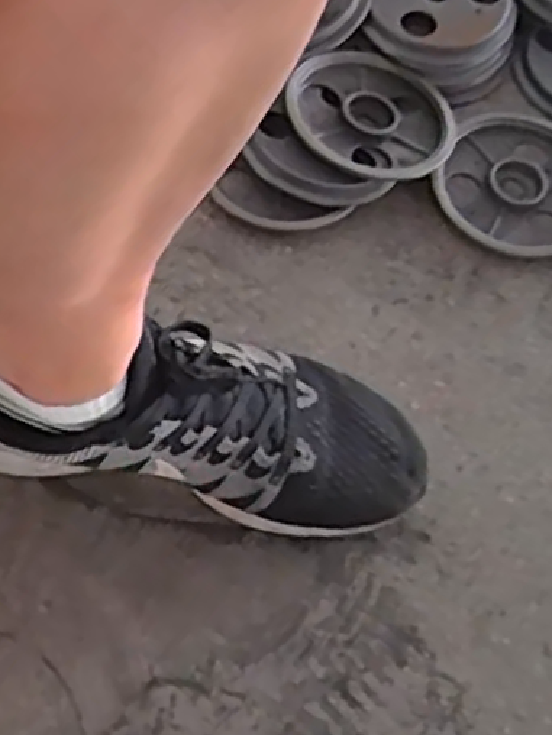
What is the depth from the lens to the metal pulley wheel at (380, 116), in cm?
67.3
